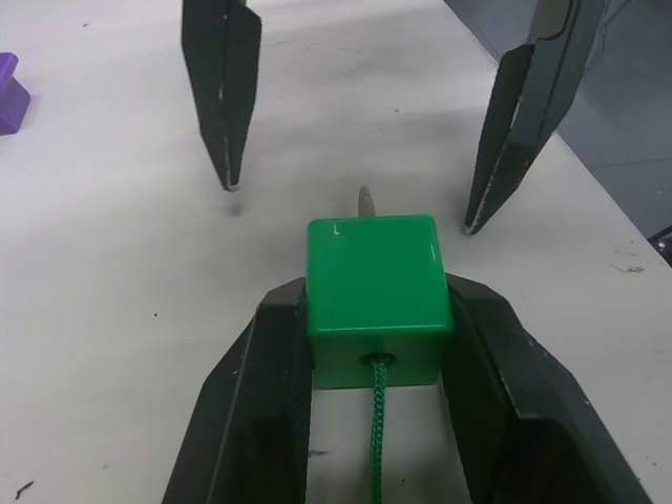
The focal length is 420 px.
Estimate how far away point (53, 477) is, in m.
0.09
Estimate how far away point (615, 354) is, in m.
0.10
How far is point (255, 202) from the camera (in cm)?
13.8
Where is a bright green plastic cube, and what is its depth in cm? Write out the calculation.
Position in the image: (376, 289)
Endpoints: (308, 304), (447, 299)
Size in pixels = √((447 − 308)² + (304 − 299)²) = 139 px
True size ≈ 2.7 cm
Distance from the camera = focal length × true size / size in pixels = 420 × 2.7 / 139 = 8.2 cm
